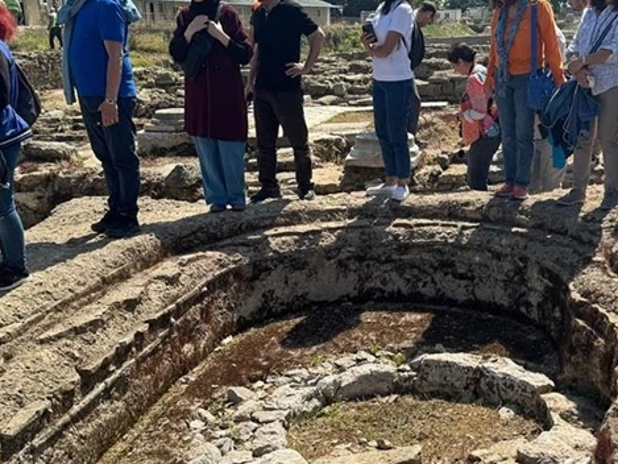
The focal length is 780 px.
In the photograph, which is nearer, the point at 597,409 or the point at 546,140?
the point at 597,409

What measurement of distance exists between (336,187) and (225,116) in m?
2.85

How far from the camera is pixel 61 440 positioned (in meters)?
3.94

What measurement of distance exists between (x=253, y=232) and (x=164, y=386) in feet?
5.42

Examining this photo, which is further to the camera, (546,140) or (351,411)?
(546,140)

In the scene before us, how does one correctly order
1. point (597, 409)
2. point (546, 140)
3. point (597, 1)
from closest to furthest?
point (597, 409), point (597, 1), point (546, 140)

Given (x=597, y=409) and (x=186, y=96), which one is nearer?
(x=597, y=409)

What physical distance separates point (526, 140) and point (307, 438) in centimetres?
287

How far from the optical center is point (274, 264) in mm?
6033

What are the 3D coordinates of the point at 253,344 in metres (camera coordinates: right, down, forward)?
(-0.39, 0.80, 5.58)

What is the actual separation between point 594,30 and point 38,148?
304 inches

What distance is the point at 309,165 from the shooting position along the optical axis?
21.9ft

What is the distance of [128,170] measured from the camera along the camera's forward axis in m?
5.58

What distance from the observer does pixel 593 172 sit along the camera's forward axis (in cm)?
891

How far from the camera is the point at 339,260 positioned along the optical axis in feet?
20.3

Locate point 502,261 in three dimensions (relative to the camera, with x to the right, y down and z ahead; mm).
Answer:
(1439, 221, 5767)

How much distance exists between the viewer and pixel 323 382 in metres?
4.81

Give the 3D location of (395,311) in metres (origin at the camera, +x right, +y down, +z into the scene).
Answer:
(0.67, 0.61, 6.02)

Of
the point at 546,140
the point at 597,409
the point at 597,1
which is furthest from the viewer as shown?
the point at 546,140

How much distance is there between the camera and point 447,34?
1634 inches

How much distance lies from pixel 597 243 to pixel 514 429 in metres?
1.61

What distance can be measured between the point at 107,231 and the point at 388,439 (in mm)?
2673

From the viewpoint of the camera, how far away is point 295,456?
392cm
